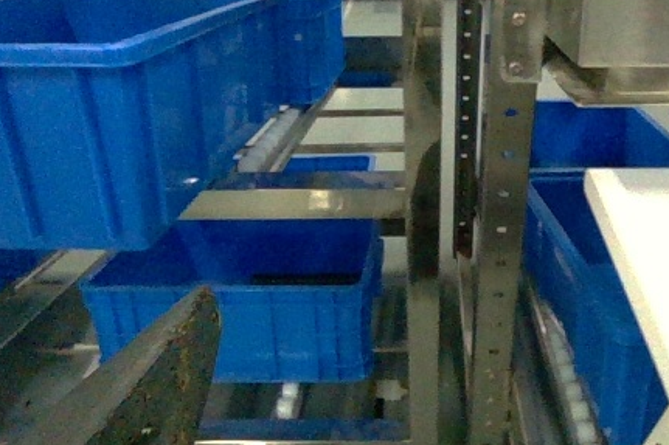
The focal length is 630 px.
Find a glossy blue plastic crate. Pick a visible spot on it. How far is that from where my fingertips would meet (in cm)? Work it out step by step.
Where the fingertips would meet: pixel (482, 311), depth ~ 10.0 cm
Glossy blue plastic crate: pixel (284, 296), depth ~ 89.5 cm
Ahead = object depth - fingertip depth = 89.5 - 10.0 = 79.5 cm
Right of the fingertips ~ -21.0 cm
Down from the fingertips ~ 15.9 cm
Straight-line distance = sqrt(ahead**2 + right**2 + down**2) = sqrt(79.5**2 + (-21.0)**2 + 15.9**2) = 83.7 cm
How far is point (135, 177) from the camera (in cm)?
49.3
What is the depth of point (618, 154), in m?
1.550
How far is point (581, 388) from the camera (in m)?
0.841
